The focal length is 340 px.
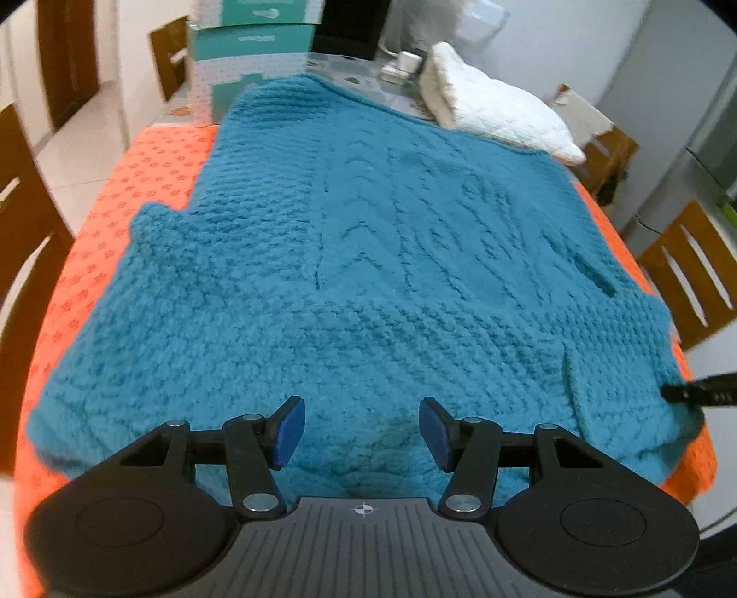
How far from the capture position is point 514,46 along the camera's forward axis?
866mm

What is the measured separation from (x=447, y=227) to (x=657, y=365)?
0.903 feet

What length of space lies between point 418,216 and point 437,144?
185 millimetres

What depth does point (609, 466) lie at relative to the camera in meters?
0.06

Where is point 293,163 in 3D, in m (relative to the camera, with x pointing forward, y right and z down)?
(0.340, -0.076, -0.172)

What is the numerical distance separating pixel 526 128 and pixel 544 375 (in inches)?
20.34

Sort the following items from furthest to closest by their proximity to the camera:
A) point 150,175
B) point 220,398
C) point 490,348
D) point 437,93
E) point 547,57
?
point 547,57 → point 437,93 → point 150,175 → point 490,348 → point 220,398

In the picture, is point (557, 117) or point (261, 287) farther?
point (557, 117)

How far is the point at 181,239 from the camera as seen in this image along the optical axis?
0.20m

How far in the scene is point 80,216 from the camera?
118.3 centimetres

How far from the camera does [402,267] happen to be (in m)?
0.29

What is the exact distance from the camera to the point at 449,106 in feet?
1.59

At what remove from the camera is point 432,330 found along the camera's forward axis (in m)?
0.21

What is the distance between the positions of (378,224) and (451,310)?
13.2 centimetres

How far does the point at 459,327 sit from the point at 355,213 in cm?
16.0

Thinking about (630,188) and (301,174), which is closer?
(301,174)

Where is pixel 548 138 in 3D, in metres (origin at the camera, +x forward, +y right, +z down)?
(0.521, 0.351, -0.349)

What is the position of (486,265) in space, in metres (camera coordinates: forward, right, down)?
(0.317, 0.118, -0.055)

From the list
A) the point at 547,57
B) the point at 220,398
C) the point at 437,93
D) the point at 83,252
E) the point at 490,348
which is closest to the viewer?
the point at 220,398

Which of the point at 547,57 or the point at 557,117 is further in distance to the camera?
the point at 547,57

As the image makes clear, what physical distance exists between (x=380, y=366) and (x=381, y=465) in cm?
6.0

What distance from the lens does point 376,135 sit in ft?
1.37

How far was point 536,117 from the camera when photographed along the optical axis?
522 millimetres
